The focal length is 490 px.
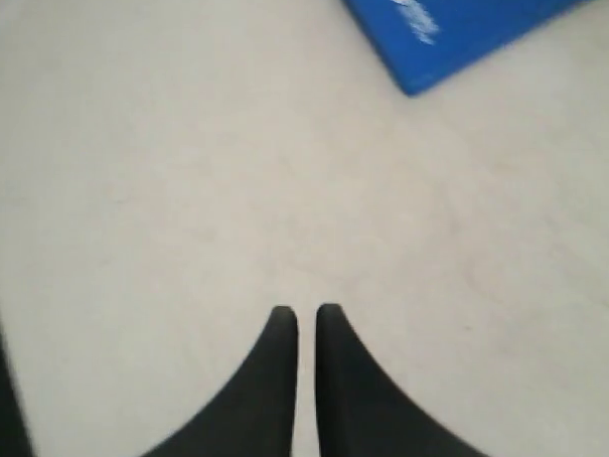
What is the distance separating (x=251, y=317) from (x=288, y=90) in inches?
4.88

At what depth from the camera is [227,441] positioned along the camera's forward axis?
2.59 inches

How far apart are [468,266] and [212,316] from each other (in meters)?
0.123

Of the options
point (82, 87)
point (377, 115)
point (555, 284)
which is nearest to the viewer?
point (555, 284)

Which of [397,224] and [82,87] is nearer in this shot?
[397,224]

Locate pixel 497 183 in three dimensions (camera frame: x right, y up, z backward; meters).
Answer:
(0.091, 0.021, -0.233)

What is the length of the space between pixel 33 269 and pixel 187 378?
10.9 centimetres

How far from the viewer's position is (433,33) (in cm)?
24.8

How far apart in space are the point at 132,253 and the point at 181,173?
0.162ft

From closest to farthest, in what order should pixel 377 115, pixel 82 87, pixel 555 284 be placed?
pixel 555 284 < pixel 377 115 < pixel 82 87

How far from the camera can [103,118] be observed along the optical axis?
29.1 cm

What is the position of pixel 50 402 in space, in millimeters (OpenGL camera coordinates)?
(-124, -85, -250)

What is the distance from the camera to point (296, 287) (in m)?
0.239

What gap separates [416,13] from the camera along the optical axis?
252 millimetres

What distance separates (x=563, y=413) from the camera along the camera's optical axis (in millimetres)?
203

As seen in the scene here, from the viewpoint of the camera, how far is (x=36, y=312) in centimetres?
26.5

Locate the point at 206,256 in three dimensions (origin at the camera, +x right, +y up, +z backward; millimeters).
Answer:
(-50, -14, -254)

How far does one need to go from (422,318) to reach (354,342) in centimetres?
13.4

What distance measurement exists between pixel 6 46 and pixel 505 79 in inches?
12.04

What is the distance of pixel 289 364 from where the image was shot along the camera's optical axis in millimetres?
89

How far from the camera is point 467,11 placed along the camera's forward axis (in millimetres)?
247

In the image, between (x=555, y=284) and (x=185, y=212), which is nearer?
(x=555, y=284)

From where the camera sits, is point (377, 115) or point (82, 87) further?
point (82, 87)
